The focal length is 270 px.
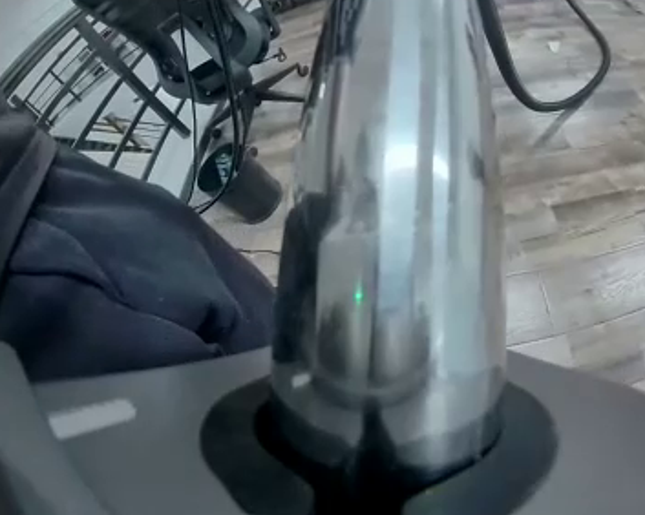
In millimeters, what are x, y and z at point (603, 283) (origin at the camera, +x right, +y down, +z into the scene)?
(813, 128, 573)

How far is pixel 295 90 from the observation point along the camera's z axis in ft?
4.70

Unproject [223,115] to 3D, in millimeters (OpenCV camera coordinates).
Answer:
(-613, -795, 1501)

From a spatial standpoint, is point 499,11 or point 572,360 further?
point 499,11

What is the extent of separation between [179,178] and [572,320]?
5.912 feet

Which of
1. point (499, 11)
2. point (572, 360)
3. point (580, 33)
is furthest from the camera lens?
point (499, 11)

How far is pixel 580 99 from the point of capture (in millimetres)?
712

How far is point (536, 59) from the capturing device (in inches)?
33.43

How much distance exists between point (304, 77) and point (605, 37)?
1826 mm

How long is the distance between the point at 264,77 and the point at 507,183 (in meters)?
1.62

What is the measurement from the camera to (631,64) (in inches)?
23.68

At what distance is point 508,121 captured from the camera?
84.2 centimetres

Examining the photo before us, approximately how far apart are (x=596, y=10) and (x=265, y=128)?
88.90 inches

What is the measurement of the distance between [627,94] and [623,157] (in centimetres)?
42.0

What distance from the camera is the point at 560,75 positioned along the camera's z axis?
77.9 cm

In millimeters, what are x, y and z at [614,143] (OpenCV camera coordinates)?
(1091, -386, 618)

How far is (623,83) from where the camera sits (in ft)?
2.03

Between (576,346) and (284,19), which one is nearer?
(576,346)

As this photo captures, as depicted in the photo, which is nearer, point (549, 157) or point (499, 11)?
point (549, 157)

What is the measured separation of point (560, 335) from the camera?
0.61 metres

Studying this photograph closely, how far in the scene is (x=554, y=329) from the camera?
2.032 ft

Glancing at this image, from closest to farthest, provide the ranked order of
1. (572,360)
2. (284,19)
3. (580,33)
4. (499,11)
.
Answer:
(572,360), (580,33), (499,11), (284,19)

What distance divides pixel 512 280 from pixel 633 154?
735 mm
